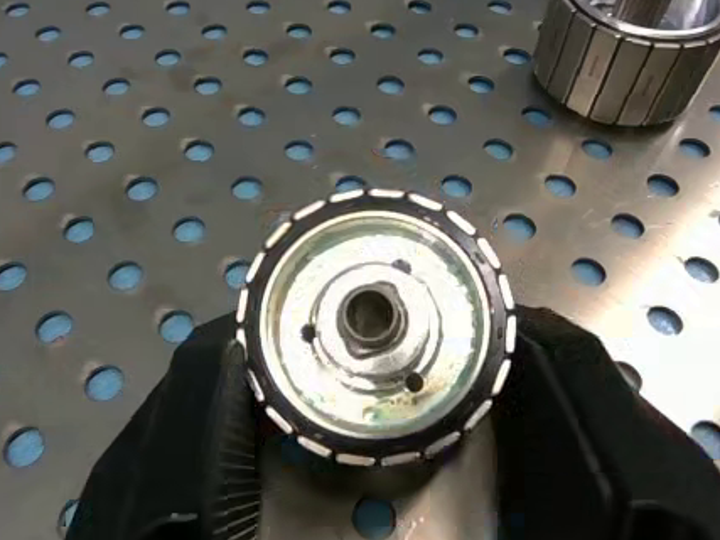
the point at x=312, y=434 depth estimate:
91 mm
which farther the point at x=307, y=247 or the point at x=607, y=129:
the point at x=607, y=129
measured distance the point at x=312, y=434 to the point at x=607, y=129:
103 mm
the point at x=306, y=535 depth estimate:
93 mm
